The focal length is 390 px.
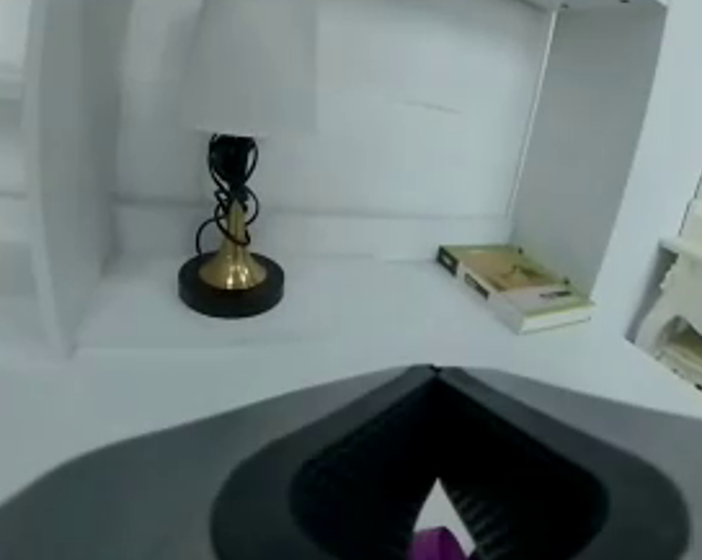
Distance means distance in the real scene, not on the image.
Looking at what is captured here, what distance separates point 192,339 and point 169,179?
0.803 feet

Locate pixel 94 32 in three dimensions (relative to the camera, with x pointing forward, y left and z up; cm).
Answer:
(31.6, 27.1, 22.6)

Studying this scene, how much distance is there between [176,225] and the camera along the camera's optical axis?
55.1 centimetres

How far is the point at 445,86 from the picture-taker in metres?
0.568

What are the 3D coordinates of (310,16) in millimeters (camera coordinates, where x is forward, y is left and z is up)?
(336, 51, 259)

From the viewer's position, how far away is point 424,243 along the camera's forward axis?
2.252 feet

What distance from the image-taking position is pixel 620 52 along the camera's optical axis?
42.7cm

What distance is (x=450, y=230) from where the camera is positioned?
69.2 centimetres

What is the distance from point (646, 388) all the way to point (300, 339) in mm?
436

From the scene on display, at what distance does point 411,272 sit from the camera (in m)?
0.648

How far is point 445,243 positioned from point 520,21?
1.423ft

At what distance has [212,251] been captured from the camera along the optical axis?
0.565 metres

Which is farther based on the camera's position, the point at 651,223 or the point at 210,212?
the point at 651,223

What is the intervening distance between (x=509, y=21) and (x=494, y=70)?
0.095 meters

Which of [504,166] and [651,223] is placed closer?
[504,166]

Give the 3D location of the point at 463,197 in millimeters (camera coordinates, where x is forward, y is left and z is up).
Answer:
(686, -205, 148)

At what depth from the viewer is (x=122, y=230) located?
1.742ft

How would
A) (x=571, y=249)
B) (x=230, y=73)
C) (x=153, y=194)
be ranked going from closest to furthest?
(x=230, y=73) → (x=153, y=194) → (x=571, y=249)

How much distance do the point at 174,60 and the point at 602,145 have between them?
0.642 metres

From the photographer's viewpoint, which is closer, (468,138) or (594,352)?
(594,352)

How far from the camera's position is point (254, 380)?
1.323ft

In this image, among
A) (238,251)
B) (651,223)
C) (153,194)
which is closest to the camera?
(238,251)

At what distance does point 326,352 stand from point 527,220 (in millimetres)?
469
